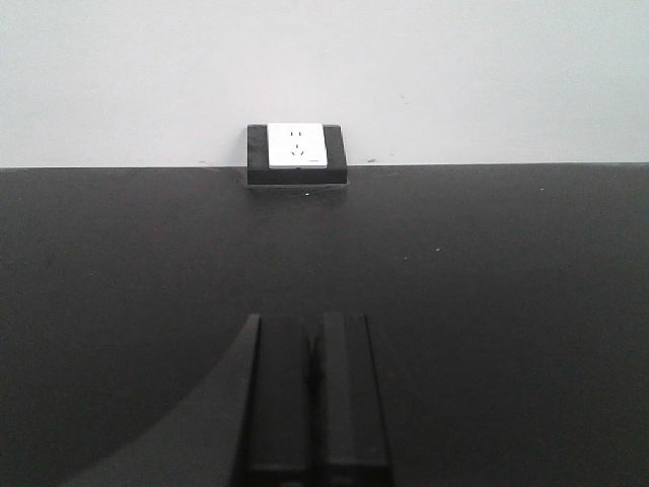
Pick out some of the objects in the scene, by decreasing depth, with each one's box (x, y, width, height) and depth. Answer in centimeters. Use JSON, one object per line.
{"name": "white power socket", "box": [267, 123, 61, 45], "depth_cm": 74.8}
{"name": "black socket mounting box", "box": [247, 124, 100, 62], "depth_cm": 72.6}

